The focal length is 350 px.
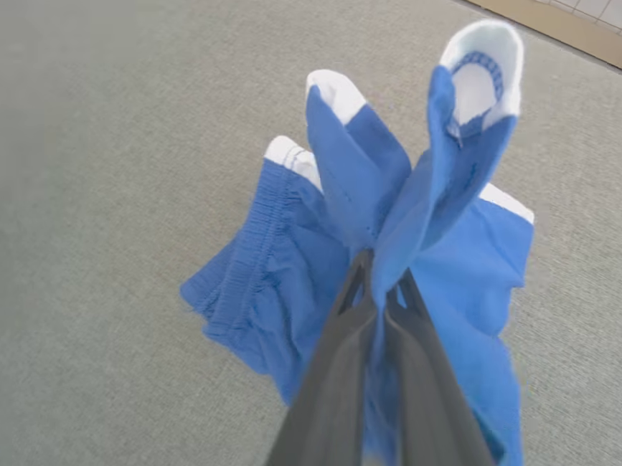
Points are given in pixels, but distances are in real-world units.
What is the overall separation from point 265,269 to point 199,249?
6.9cm

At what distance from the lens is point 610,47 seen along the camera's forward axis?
2.001 ft

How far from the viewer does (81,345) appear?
245 millimetres

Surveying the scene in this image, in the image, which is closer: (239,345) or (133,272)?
(239,345)

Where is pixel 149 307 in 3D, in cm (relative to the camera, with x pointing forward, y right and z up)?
(24.0, -9.9, -4.7)

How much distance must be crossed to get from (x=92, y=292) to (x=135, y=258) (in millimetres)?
35

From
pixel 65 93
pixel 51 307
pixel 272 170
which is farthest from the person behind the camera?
pixel 65 93

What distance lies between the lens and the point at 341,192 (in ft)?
0.401

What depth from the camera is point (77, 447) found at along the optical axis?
23.3cm

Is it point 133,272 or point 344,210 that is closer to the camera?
point 344,210

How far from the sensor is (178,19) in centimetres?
31.3

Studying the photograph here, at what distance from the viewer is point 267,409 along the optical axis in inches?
8.33

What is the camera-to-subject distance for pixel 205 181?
257 millimetres

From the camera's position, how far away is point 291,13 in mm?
302

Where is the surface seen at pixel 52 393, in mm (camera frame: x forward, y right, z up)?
(244, -160, -100)

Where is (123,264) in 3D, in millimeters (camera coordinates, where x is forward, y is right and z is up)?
(251, -120, -21)

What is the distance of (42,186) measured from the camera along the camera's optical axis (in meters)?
0.280

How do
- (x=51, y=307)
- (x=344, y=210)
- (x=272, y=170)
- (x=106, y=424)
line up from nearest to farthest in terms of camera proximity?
(x=344, y=210) → (x=272, y=170) → (x=106, y=424) → (x=51, y=307)

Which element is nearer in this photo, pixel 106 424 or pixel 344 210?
pixel 344 210

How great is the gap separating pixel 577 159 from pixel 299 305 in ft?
0.715

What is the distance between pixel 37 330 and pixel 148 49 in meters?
0.223

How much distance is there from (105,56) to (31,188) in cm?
12.0

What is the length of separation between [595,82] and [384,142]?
0.855 feet
